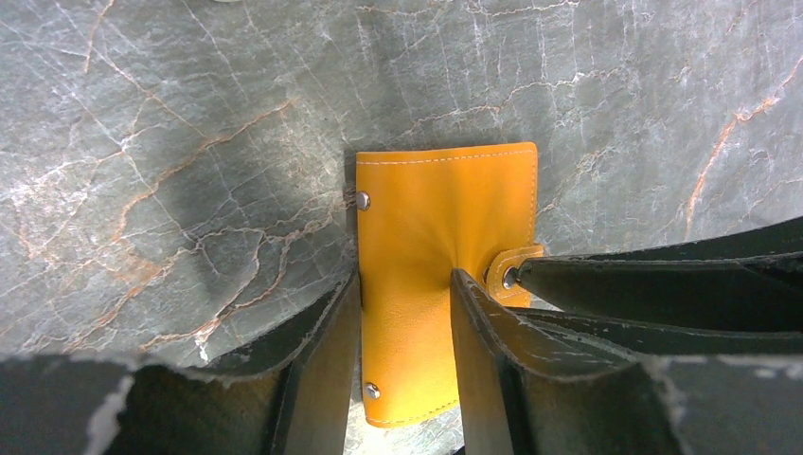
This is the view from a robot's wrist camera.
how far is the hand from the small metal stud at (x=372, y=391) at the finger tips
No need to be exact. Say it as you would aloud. five centimetres
